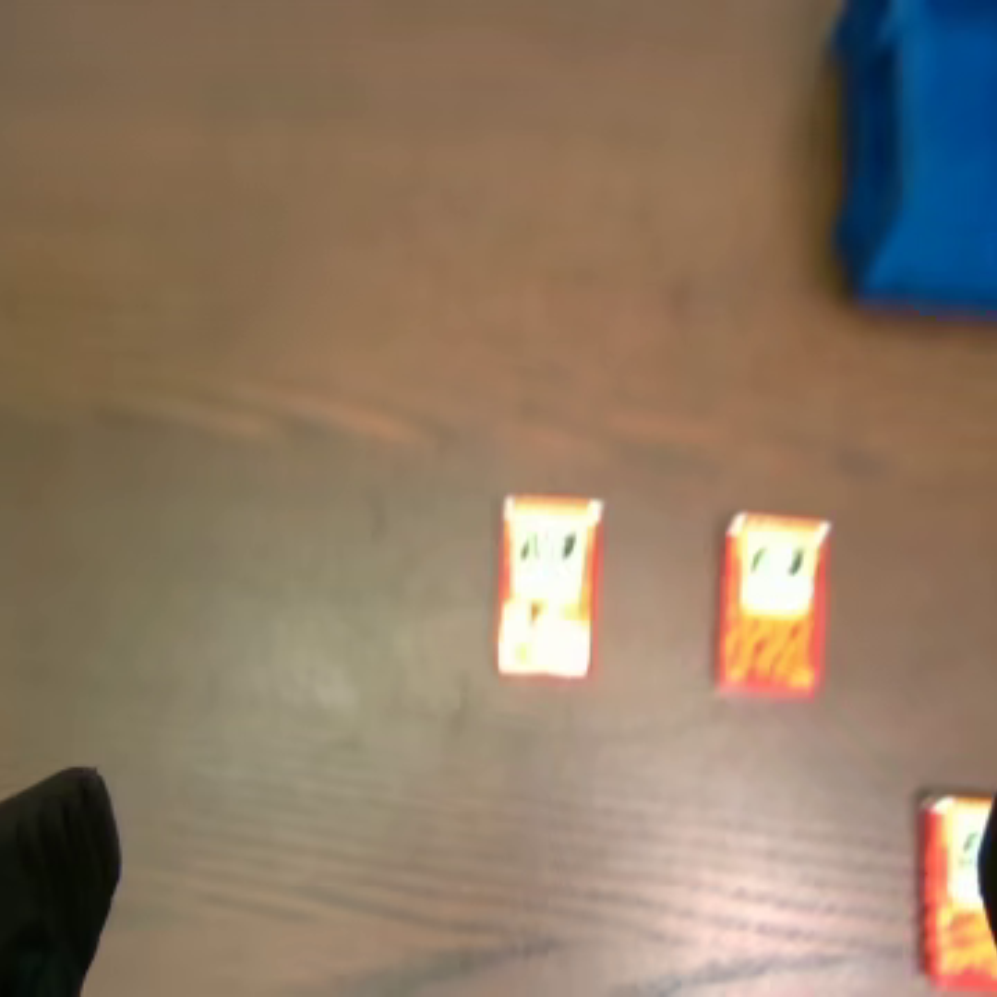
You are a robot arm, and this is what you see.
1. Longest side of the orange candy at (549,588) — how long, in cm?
6.8
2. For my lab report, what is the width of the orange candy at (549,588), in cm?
3.5
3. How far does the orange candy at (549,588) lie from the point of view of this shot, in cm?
34.5
